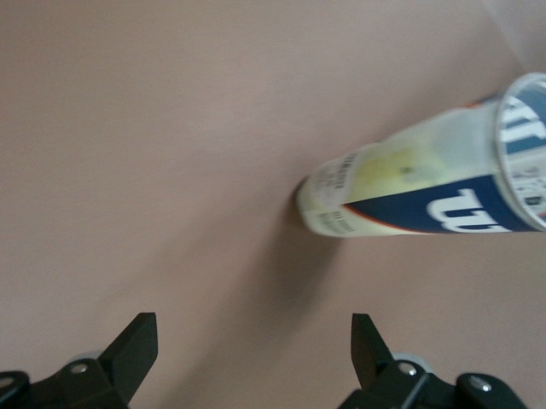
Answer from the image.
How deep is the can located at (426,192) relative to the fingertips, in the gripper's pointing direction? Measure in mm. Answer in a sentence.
To be level with the can located at (426,192), the gripper must still advance 38 millimeters.
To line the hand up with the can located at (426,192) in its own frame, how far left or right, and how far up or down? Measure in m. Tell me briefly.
Move 0.100 meters to the right and 0.069 meters up.
